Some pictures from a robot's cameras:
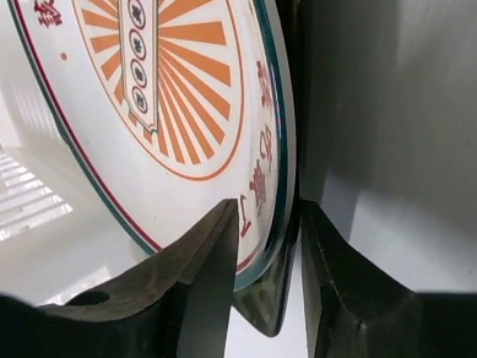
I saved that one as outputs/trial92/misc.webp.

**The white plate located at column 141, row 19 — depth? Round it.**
Roughly 19 cm from the viewpoint.

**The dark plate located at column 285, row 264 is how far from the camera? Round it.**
The dark plate located at column 285, row 264 sits about 16 cm away.

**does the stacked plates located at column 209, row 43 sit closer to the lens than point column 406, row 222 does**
no

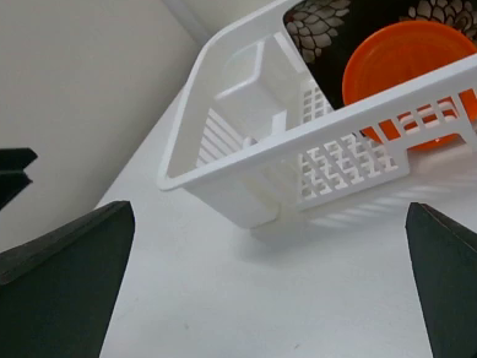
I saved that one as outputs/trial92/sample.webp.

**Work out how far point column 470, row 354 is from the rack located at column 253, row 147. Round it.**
My estimate is 40 cm.

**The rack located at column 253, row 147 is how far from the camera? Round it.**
49 cm from the camera.

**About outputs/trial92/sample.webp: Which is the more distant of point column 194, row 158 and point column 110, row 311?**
Point column 194, row 158, it's more distant.

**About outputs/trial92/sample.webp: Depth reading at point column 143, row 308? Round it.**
I'd estimate 67 cm.

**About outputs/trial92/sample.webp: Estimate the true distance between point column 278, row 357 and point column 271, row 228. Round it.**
I get 17 cm.

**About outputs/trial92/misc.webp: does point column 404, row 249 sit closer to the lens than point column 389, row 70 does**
no

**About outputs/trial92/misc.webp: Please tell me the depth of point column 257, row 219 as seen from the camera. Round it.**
It's about 16 cm away.

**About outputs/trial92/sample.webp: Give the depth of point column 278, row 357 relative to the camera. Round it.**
Roughly 50 cm from the viewpoint.

